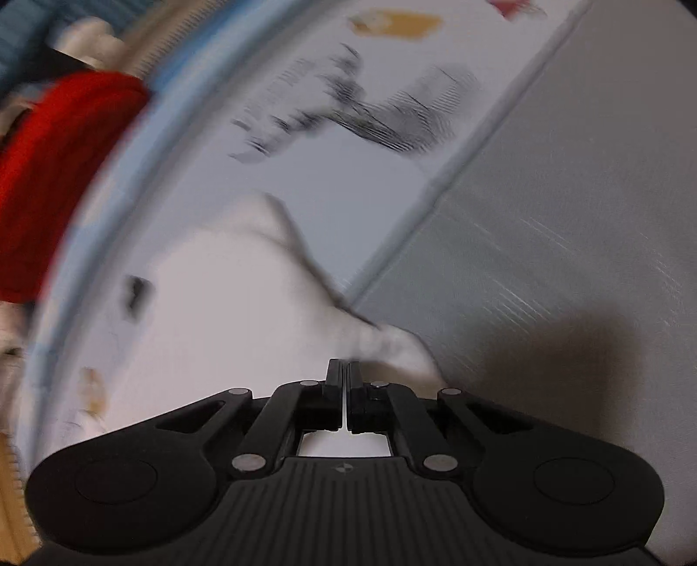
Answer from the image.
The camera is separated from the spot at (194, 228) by 0.308 metres.
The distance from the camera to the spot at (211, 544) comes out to 0.035 metres.
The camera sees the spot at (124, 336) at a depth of 0.323 metres.
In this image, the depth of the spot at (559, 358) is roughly 0.140 metres.
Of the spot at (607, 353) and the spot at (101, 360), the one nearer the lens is the spot at (607, 353).
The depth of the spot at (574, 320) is 0.141 metres.
